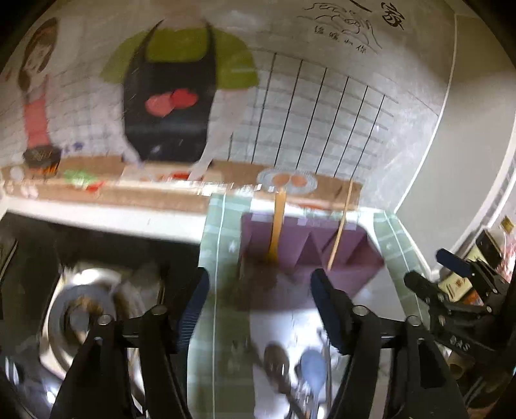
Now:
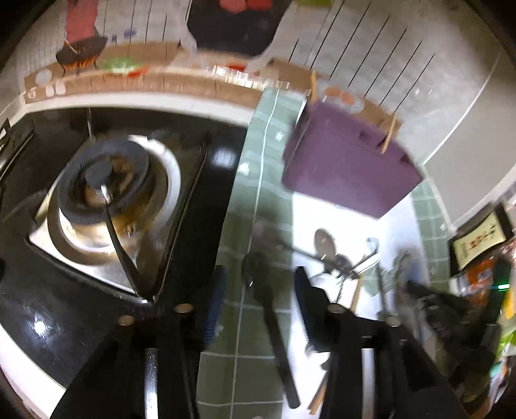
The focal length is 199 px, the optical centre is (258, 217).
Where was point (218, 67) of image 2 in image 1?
[164, 178]
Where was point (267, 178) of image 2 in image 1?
[222, 303]
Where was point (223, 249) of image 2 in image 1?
[191, 379]
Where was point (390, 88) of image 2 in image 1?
[342, 152]
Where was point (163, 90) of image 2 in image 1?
[120, 203]
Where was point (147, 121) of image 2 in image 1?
[110, 249]
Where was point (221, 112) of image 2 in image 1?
[175, 227]
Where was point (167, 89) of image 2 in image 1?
[123, 202]
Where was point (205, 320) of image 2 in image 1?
on the gripper
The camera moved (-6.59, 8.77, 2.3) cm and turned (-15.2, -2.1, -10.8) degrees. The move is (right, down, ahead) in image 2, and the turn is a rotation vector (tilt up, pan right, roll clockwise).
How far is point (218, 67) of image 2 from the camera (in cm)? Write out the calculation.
In image 1: (164, 178)
Lens distortion: too large to triangulate
Depth ≈ 28.3 cm
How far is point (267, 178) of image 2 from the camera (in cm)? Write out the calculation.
In image 1: (222, 303)
Lens distortion: too large to triangulate
Depth ≈ 25.0 cm
